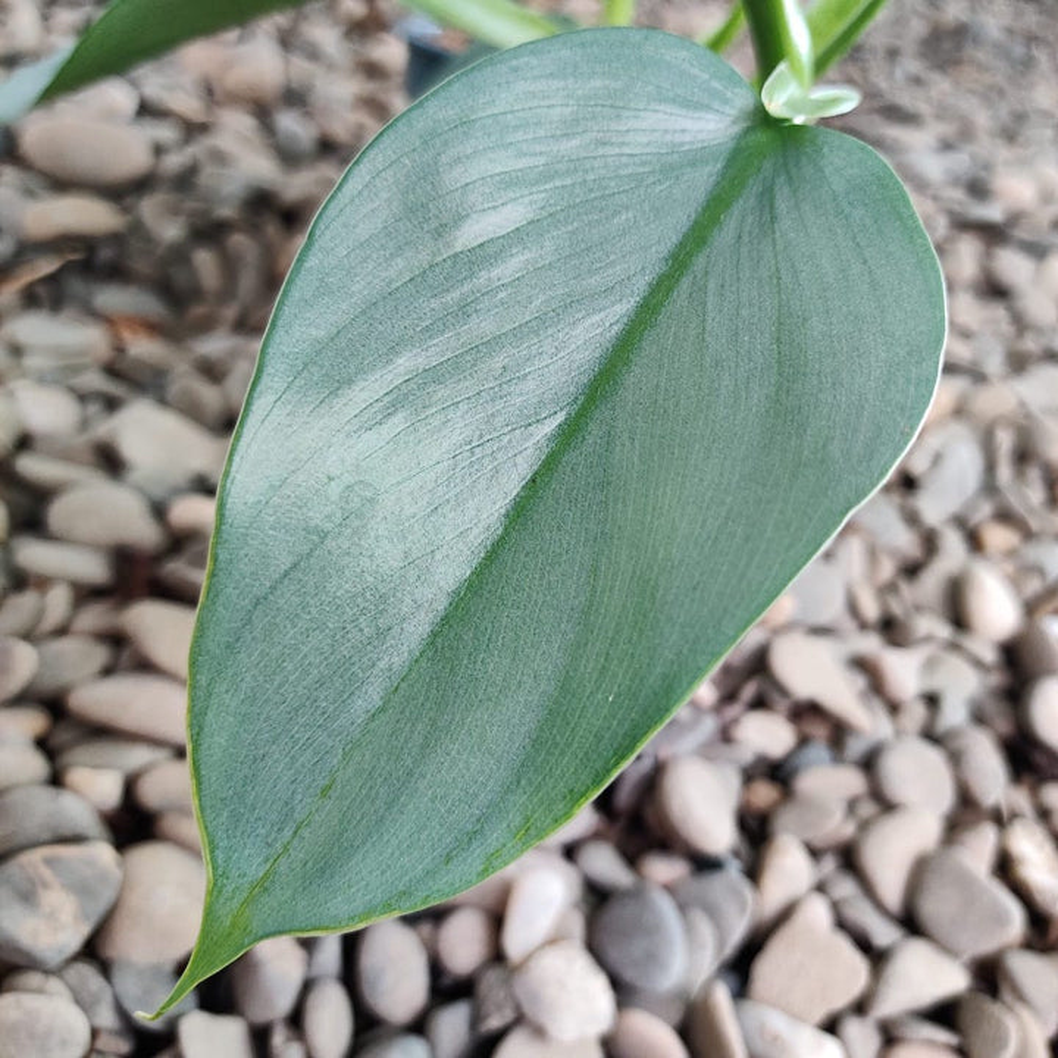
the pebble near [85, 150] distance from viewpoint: 48 centimetres
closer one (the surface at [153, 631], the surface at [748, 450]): The surface at [748, 450]
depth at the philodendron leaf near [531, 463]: 28 centimetres
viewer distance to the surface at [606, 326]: 29 centimetres
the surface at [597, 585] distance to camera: 27 centimetres
